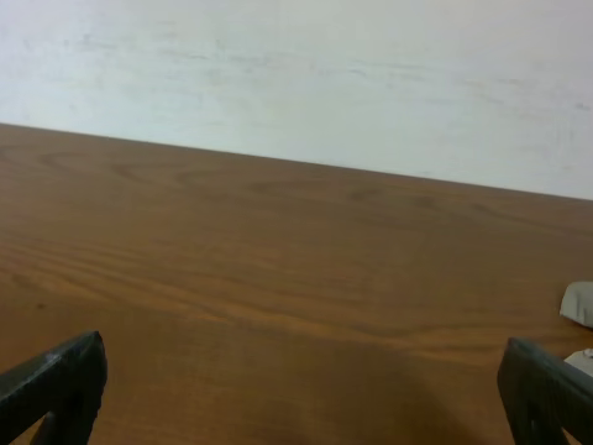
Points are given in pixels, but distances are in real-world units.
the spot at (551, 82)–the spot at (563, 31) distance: 5.7 cm
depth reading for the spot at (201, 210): 47.5 cm
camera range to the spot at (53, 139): 62.7 cm
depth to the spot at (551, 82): 48.6 cm
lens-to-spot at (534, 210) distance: 53.3 cm
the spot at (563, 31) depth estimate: 45.7 cm
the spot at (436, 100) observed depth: 52.0 cm
